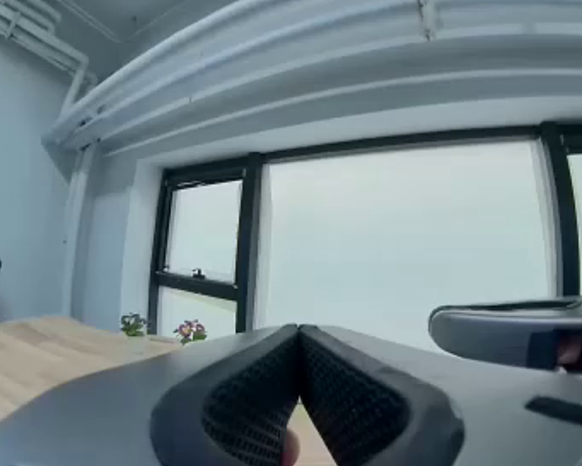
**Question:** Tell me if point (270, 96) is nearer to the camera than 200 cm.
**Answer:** Yes.

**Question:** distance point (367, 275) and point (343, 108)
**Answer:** 85.0 cm.

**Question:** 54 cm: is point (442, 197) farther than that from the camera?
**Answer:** Yes.

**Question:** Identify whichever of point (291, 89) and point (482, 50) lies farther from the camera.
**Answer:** Point (291, 89).

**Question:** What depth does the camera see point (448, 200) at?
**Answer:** 116.6 cm.

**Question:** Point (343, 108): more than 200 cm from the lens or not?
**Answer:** No.

